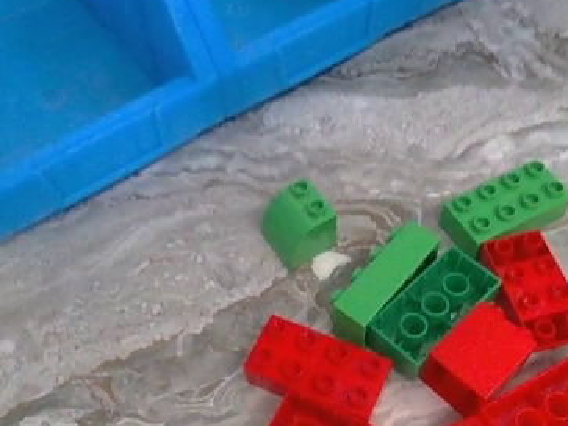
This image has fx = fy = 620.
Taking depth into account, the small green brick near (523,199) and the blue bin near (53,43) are 35.2 centimeters apart.
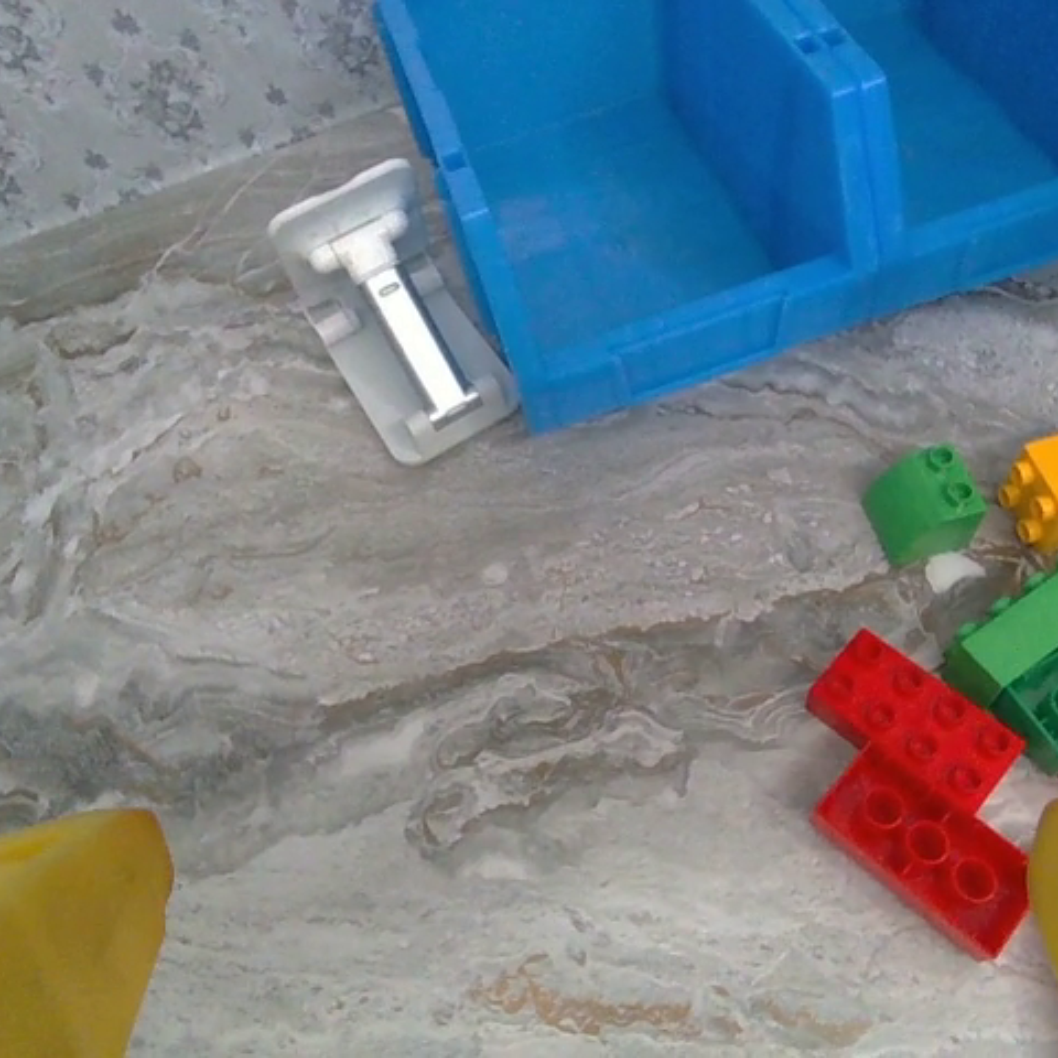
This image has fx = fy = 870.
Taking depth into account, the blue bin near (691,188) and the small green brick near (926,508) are 22.9 centimeters apart.
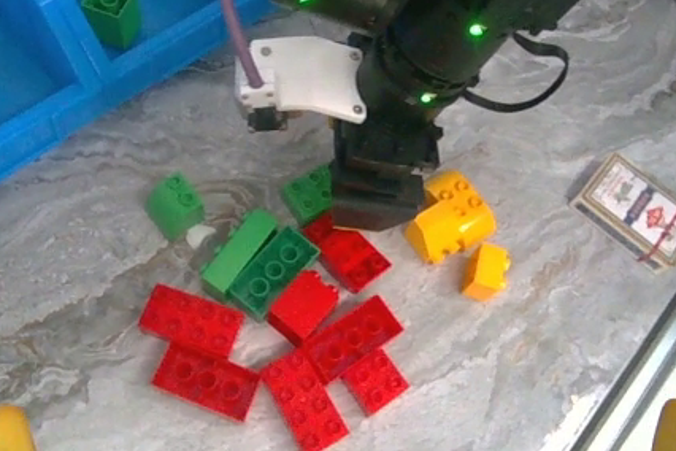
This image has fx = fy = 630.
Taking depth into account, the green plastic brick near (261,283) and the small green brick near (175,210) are 7.9 centimeters apart.
